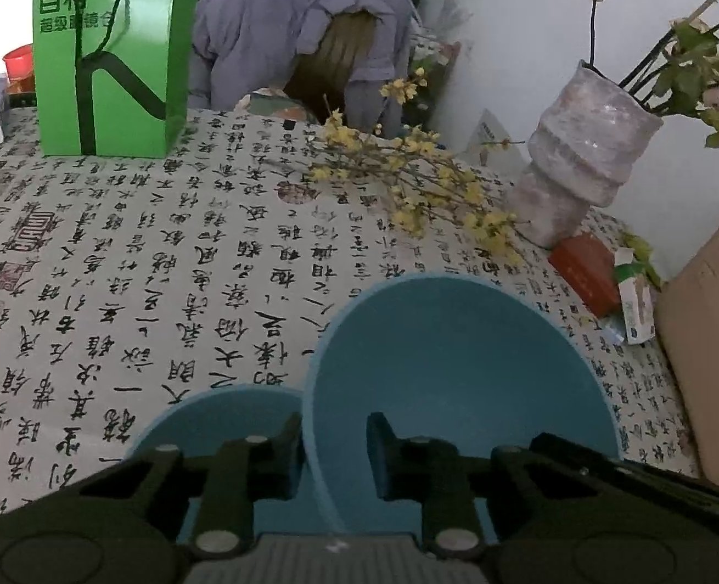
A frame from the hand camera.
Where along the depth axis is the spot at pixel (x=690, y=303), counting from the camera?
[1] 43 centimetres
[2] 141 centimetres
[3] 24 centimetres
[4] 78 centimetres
1
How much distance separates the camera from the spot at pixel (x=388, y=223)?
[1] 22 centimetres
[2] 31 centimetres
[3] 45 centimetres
3
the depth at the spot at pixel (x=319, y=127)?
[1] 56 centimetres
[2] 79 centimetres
1
